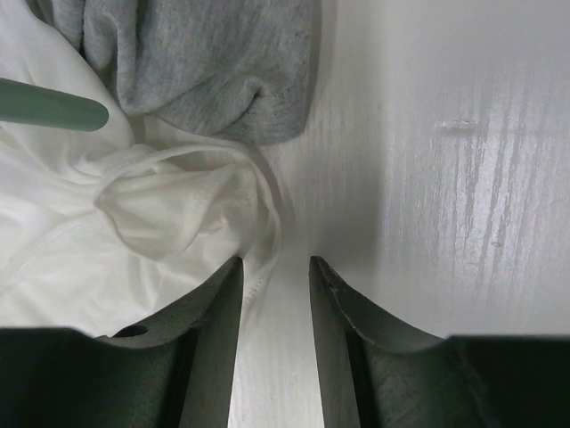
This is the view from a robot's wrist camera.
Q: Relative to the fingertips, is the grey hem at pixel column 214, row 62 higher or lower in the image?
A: Higher
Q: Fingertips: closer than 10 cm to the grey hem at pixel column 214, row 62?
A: Yes
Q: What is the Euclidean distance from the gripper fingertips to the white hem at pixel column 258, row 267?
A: 1.1 cm
